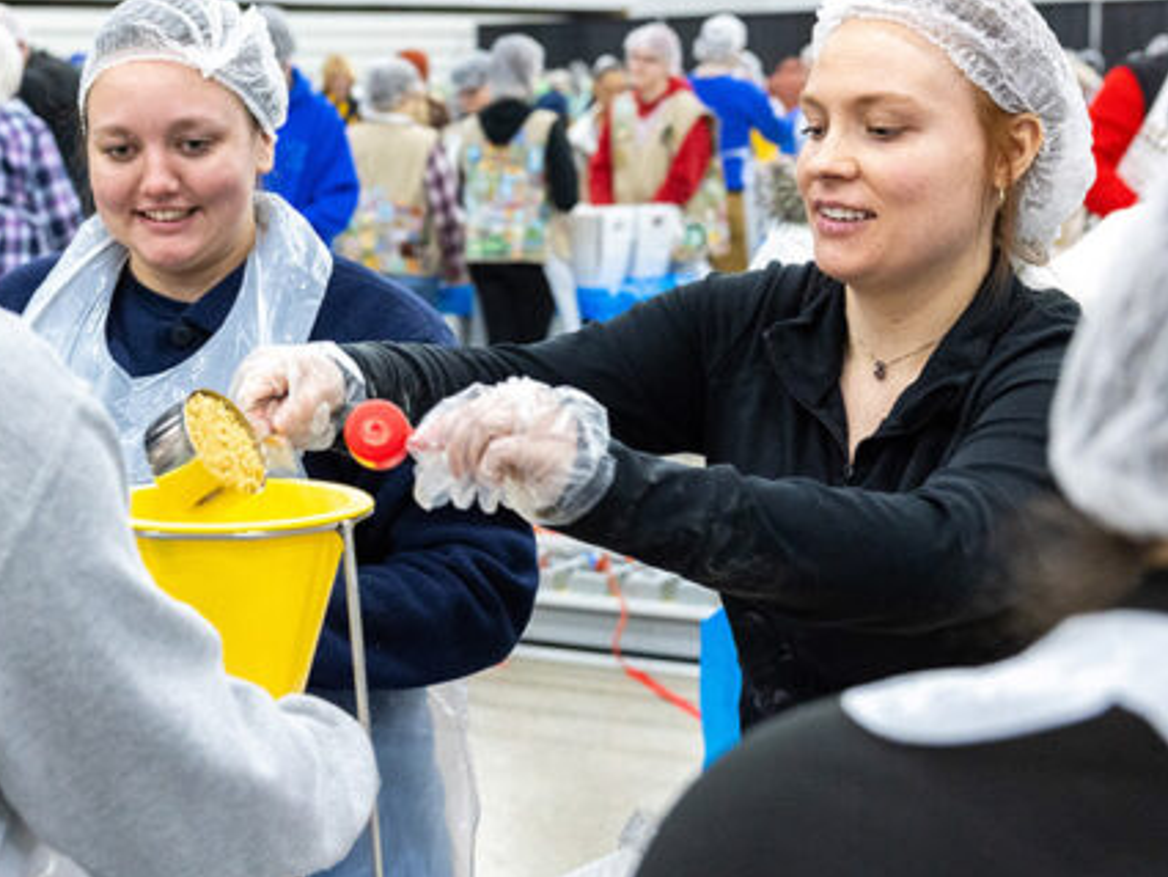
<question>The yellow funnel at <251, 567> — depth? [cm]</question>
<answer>The camera is 218.2 cm from the yellow funnel at <251, 567>.</answer>
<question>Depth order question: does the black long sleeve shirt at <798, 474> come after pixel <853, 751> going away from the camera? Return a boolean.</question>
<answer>true</answer>
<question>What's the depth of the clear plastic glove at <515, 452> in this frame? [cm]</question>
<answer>It's roughly 218.9 cm from the lens.</answer>
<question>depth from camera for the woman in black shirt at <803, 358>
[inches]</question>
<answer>98.2 in.</answer>
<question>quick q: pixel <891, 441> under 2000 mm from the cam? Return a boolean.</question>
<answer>false</answer>
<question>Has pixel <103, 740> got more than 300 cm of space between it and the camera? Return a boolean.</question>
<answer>false</answer>
